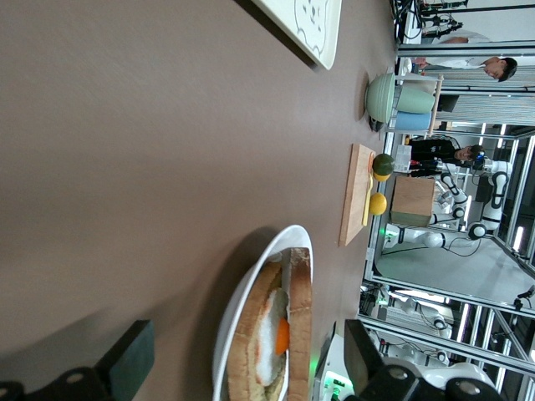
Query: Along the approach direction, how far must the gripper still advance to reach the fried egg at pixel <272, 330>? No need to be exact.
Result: 124 millimeters along the approach axis.
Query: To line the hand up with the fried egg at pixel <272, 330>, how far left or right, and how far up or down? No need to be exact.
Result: 12 millimeters right and 64 millimeters down in the end effector's frame.
